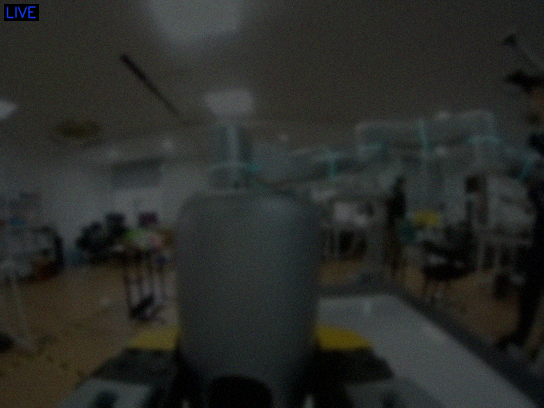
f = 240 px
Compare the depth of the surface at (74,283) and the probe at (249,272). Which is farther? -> surface at (74,283)
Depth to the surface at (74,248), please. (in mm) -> 3846
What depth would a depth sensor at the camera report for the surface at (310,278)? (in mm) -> 75
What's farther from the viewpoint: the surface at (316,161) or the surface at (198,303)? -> surface at (316,161)
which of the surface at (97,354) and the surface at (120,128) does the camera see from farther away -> surface at (120,128)
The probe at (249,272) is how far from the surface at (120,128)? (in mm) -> 4486
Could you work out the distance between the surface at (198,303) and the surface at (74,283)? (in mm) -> 4242
